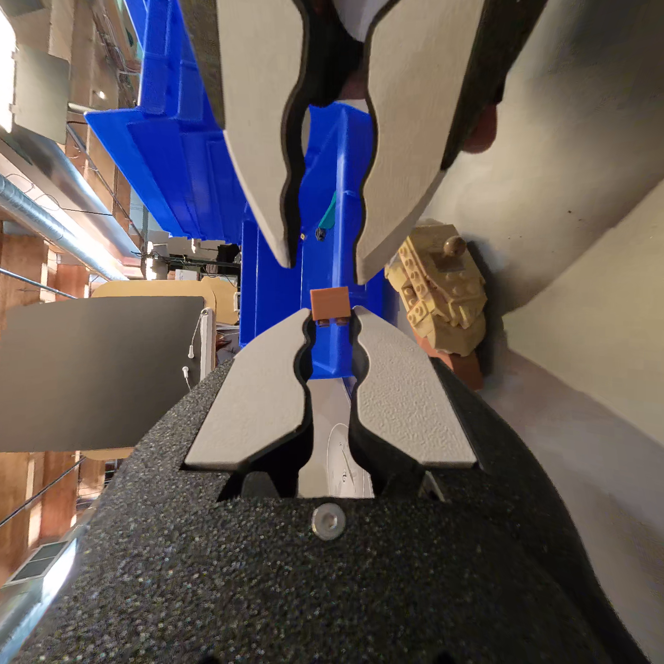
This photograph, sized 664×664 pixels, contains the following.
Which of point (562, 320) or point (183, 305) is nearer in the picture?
point (562, 320)

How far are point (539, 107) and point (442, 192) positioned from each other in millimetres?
61

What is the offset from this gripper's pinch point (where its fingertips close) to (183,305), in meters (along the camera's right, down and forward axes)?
(-0.302, -0.044, 0.423)

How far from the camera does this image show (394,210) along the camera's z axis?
0.324 ft

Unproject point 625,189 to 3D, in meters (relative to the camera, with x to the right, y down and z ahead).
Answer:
(0.106, -0.051, 0.100)

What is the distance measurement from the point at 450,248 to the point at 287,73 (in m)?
0.10

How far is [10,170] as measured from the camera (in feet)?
8.90

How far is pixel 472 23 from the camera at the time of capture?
0.07m

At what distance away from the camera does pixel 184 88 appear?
0.29 m

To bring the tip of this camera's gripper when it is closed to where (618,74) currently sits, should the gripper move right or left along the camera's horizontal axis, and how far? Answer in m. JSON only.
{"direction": "right", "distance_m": 0.107}

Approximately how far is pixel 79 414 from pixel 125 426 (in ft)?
0.30

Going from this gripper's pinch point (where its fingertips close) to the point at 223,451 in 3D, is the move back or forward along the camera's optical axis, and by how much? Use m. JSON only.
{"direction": "back", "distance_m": 0.078}

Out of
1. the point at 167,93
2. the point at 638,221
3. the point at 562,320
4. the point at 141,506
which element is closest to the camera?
the point at 141,506

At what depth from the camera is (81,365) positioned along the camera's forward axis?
0.54m

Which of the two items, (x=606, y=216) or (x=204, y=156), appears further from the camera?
(x=204, y=156)

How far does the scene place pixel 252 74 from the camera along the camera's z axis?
86mm

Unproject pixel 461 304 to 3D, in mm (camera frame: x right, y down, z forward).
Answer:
(65, -14, 139)

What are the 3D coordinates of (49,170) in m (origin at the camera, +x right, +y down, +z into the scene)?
(-3.079, -1.759, 3.038)

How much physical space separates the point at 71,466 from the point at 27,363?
534.2cm

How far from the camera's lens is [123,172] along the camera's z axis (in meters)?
0.36

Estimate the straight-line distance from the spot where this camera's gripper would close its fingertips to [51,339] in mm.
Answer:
689

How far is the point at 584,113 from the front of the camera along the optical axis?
0.369 ft

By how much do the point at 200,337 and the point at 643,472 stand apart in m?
0.60

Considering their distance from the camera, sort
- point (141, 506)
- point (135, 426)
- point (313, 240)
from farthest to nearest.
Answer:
1. point (135, 426)
2. point (313, 240)
3. point (141, 506)

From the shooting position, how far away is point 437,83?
0.251 ft

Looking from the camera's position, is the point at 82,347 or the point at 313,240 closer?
the point at 313,240

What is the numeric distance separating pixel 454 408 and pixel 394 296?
0.17 metres
